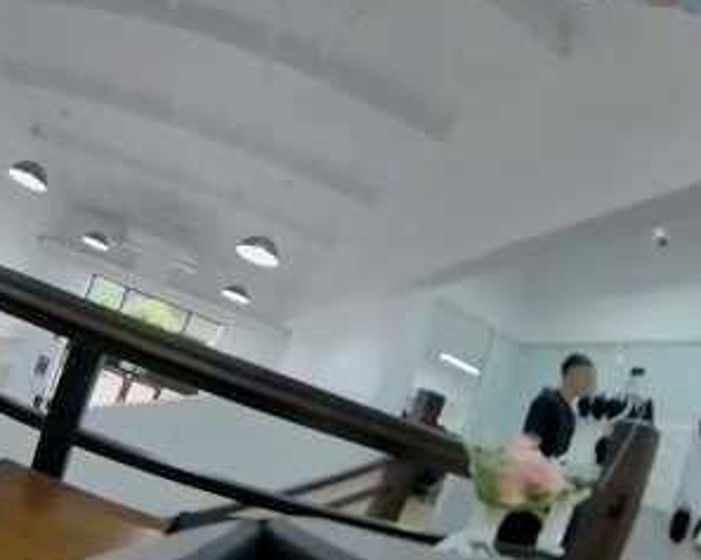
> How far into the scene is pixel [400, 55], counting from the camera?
roughly 3.21 meters
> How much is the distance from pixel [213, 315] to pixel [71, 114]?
roughly 4.58 meters
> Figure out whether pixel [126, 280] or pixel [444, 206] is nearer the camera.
pixel [444, 206]
